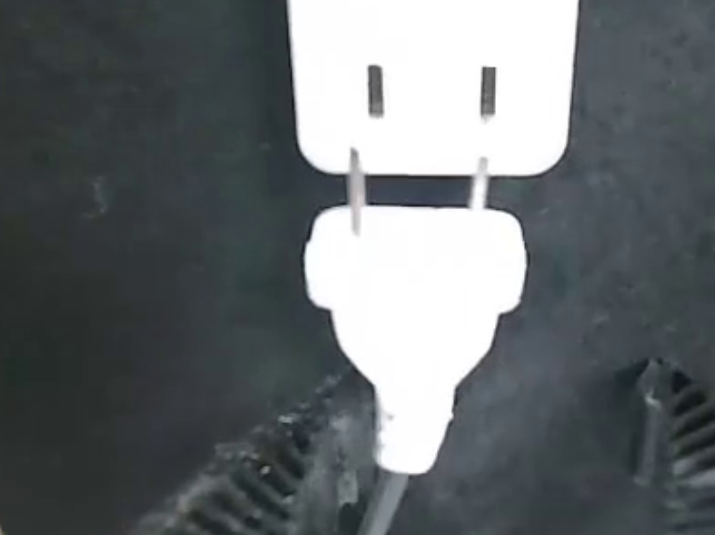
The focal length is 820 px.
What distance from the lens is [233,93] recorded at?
0.10 metres

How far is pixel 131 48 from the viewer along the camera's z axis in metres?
0.10

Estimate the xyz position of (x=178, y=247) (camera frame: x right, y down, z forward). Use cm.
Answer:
(-2.4, -0.3, 11.3)

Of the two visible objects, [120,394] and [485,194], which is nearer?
[485,194]

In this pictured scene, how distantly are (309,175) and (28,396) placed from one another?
54mm

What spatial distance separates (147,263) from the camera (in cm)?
11.4

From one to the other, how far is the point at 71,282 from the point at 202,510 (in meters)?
0.04

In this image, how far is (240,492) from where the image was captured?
9.9 centimetres

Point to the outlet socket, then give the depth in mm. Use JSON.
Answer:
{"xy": [430, 9], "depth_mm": 90}

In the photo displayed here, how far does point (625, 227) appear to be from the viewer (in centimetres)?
10.7

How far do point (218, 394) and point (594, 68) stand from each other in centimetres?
6.9

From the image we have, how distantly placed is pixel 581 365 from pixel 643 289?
0.01 m

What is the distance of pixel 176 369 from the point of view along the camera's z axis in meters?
0.12

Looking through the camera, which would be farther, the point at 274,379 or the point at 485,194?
the point at 274,379

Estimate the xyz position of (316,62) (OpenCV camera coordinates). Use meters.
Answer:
(-0.005, -0.023, 0.095)

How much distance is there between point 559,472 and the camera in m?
0.12

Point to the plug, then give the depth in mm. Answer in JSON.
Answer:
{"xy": [414, 291], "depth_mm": 94}

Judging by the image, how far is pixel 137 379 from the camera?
0.12m
